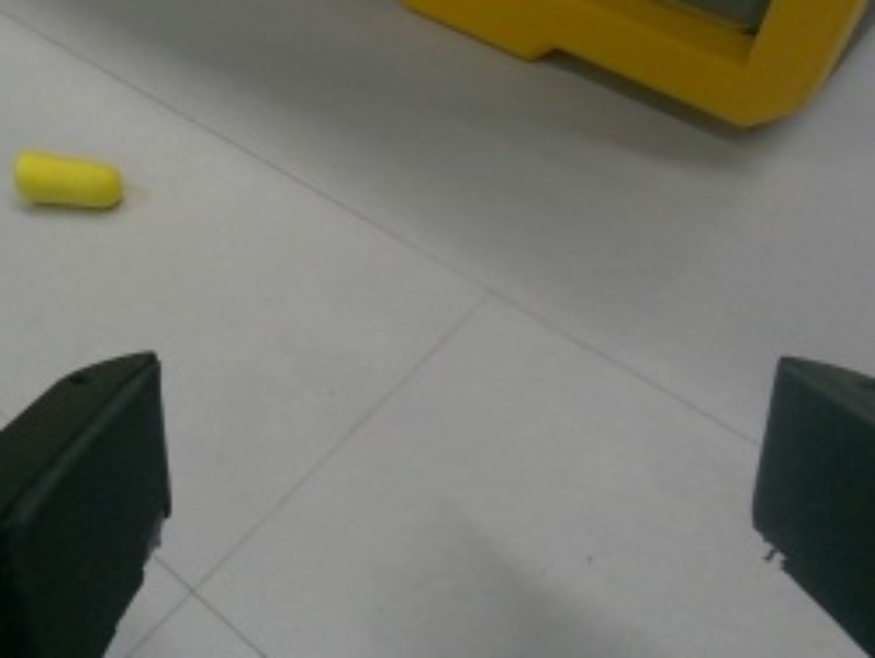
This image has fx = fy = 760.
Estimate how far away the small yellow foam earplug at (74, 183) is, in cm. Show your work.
Physical span ≈ 2.5 cm
Endpoints: (17, 174), (120, 191)
Span in pixels = √((120 − 17)² + (191 − 174)²) = 104 px
Depth = focal length × physical span / span in pixels = 760 × 2.5 / 104 = 18.3 cm
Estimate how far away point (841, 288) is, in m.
0.177
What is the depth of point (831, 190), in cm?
19.7
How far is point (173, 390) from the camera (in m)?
0.158
